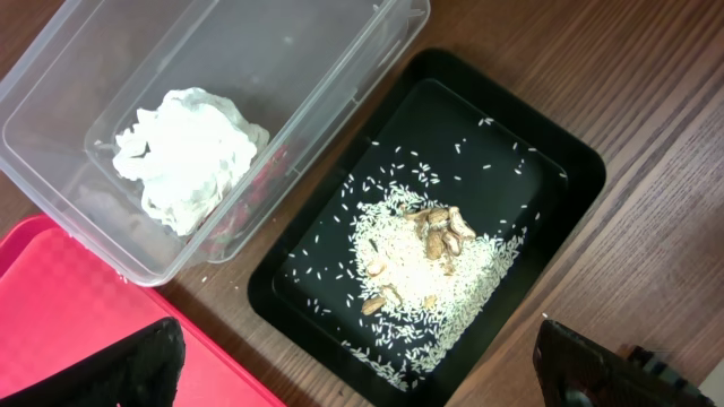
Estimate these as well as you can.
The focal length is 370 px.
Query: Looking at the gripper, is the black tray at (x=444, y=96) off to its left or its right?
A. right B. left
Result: A
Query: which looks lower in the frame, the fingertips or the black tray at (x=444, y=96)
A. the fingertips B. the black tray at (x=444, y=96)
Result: A
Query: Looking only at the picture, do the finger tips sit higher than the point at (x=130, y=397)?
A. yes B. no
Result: A
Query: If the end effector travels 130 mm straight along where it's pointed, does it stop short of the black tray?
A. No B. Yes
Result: B
